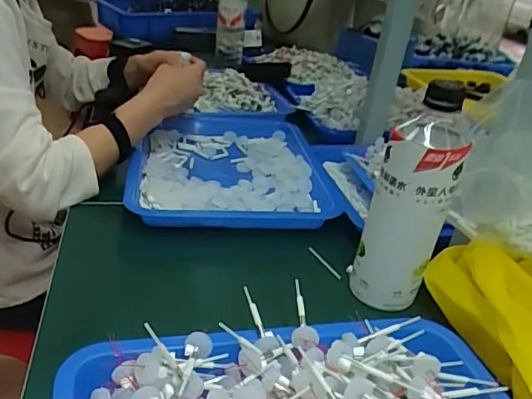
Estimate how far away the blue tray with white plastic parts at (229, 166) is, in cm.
70.3
